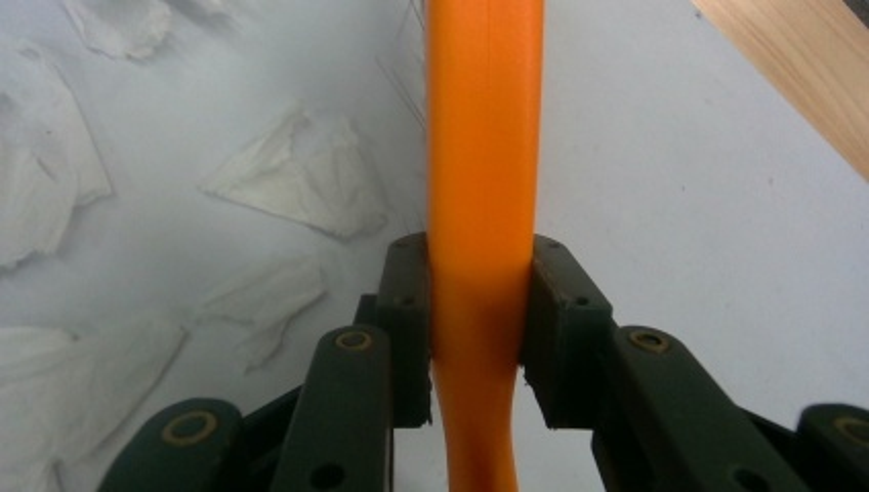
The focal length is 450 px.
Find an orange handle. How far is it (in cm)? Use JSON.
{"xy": [484, 31], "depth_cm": 7.8}
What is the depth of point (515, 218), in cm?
8.6
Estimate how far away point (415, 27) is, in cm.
17.0
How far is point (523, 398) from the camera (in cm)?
17.1
